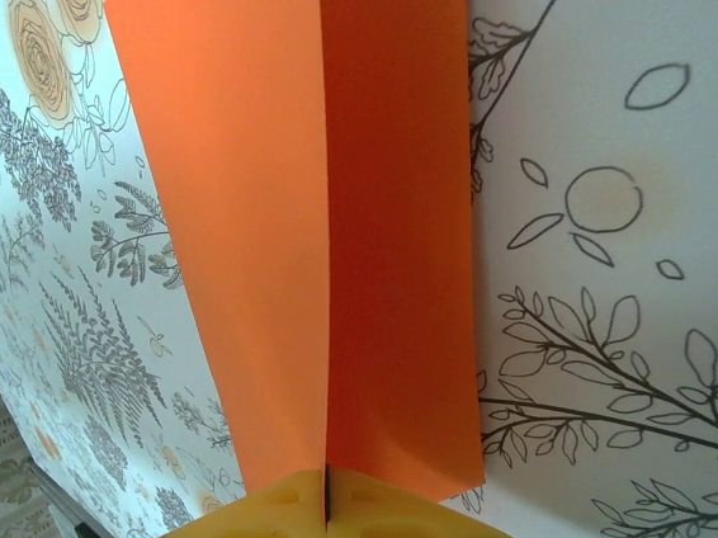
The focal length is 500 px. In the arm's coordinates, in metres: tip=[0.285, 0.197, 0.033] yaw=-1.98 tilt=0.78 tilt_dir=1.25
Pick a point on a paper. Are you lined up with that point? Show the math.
Paper: at (254, 229)
Spot straight below the gripper: (351, 471)
Offset right in the image ~ -0.037 m
Offset up in the image ~ 0.038 m
Image right, in the arm's axes = (cos(yaw), sin(yaw)) = (cos(-1.98), sin(-1.98)) = (-0.398, -0.917)
Image up, in the arm's axes = (-sin(yaw), cos(yaw)) = (0.917, -0.398)
Move = offset right * image right + offset up * image up = -0.037 * (-0.398, -0.917) + 0.038 * (0.917, -0.398) = (0.050, 0.019) m
Target = tip + move = (0.285, 0.197) + (0.050, 0.019) = (0.335, 0.216) m
Distance to move = sqrt(0.050**2 + 0.019**2) = 0.053 m
Lined up (within 0.02 m)? 0.053 >= 0.02, so no
